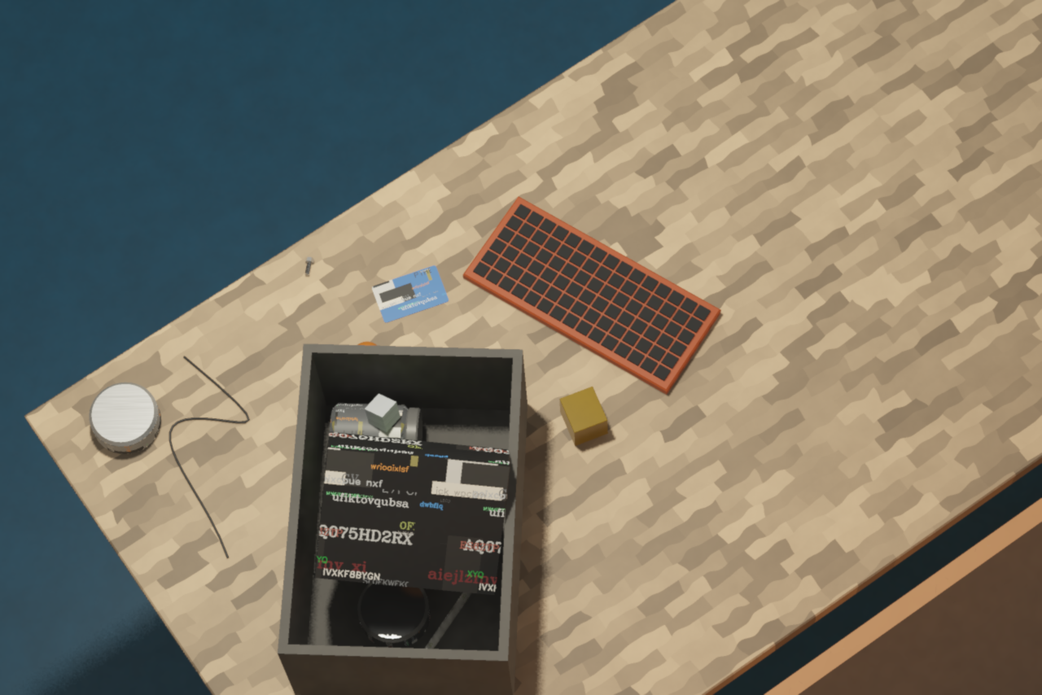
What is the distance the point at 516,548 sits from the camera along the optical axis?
3.067m

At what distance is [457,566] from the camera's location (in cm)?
301.1

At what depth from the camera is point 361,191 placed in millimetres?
4306

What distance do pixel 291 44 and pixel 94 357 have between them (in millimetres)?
642

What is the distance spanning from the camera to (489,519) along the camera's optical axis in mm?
2998

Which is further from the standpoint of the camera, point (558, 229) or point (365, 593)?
point (558, 229)

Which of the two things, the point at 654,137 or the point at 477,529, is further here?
the point at 654,137

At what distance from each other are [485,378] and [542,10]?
55.82 inches

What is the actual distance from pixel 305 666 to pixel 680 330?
64.6 centimetres

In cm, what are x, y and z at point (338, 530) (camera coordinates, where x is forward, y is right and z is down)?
(299.5, -20.9, 20.9)

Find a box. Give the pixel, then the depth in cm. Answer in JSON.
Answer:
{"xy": [412, 513], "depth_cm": 299.3}

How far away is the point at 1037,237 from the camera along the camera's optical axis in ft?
10.860

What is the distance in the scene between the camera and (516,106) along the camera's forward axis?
3.411 metres

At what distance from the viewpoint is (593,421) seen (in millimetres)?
3185

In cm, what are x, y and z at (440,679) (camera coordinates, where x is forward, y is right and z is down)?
(302.5, -9.3, 38.3)

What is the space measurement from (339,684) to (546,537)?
314mm

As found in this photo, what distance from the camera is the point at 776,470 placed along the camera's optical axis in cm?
319.9
